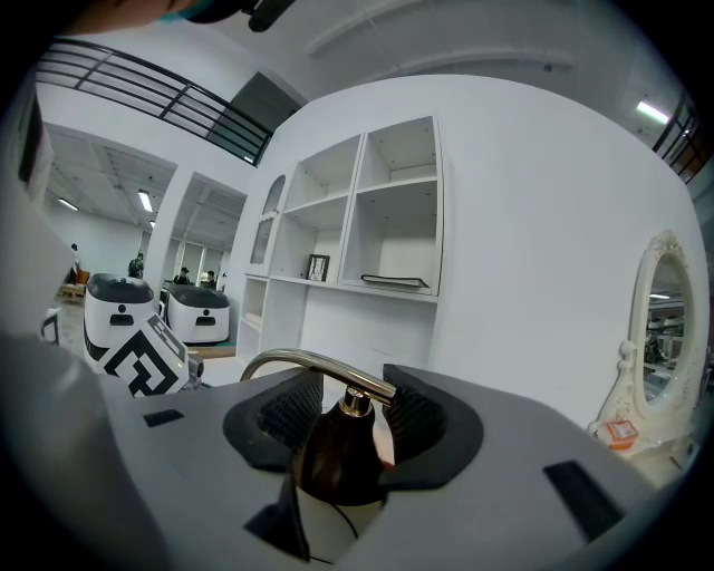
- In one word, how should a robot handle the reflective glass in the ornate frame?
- Gently
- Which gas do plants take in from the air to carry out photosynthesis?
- Carbon dioxide
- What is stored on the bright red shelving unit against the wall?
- The shelving unit is white, not red
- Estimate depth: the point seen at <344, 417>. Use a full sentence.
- Seen from the camera, the point seen at <344, 417> lies at a depth of 94 mm.
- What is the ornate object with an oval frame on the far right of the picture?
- A mirror
